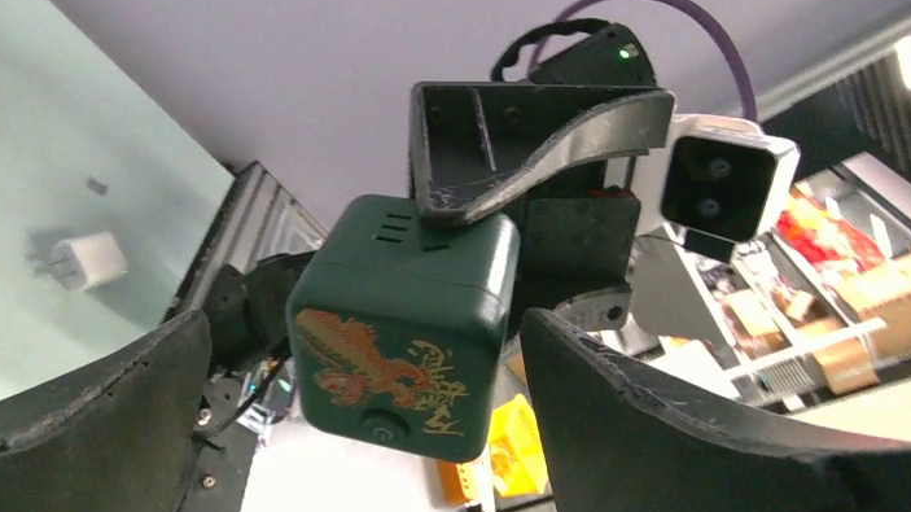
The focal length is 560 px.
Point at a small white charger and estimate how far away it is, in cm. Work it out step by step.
Position in the image: (84, 262)
Endpoints: (78, 236), (96, 286)
Apparent size = √((96 − 78)² + (286 − 236)²) = 53 px
Real size ≈ 4.4 cm
Distance = focal length × real size / apparent size = 560 × 4.4 / 53 = 46.5 cm
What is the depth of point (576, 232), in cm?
24.3
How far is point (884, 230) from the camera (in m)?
2.298
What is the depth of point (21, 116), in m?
0.501
